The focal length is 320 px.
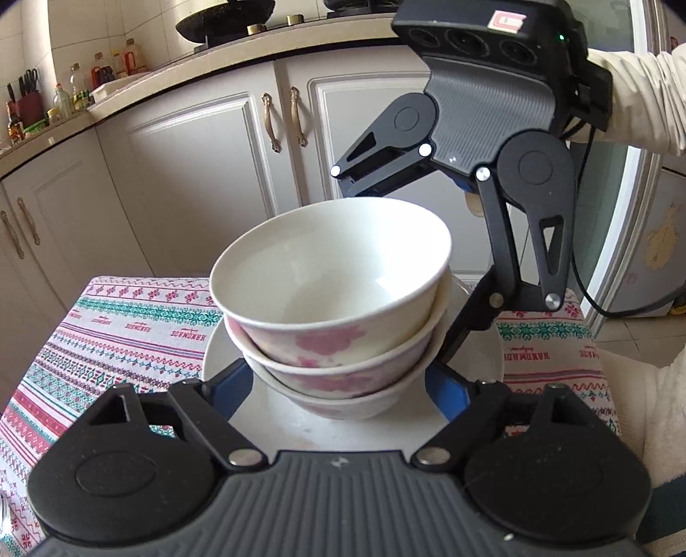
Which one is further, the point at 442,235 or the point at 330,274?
the point at 330,274

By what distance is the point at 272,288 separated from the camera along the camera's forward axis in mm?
160

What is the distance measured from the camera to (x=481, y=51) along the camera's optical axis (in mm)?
110

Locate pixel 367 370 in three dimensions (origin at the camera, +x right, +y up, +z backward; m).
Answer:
(0.009, -0.028, -0.108)

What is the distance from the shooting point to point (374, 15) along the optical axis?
1.398ft

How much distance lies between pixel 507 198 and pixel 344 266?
98mm

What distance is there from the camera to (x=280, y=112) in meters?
0.618

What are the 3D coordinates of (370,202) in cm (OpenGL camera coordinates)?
(1.7, 4.8, -17.5)

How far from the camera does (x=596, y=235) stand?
0.564 m

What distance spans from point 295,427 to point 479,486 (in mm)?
158

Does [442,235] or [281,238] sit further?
[281,238]

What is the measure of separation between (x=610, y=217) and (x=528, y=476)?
75.5 cm

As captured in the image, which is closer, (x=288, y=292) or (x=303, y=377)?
(x=303, y=377)

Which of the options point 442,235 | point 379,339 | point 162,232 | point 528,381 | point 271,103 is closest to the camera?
point 379,339

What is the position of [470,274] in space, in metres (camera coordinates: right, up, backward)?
(0.370, 0.039, -0.850)

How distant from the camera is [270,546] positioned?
35 mm

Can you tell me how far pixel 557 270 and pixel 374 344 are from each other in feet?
0.287

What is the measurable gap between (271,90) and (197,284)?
496 mm

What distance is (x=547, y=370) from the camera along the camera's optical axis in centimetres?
19.4

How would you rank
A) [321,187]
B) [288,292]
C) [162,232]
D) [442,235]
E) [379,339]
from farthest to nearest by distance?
1. [162,232]
2. [321,187]
3. [288,292]
4. [442,235]
5. [379,339]

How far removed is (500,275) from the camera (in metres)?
0.136

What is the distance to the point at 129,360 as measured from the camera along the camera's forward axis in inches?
9.84

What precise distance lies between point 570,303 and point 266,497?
294mm
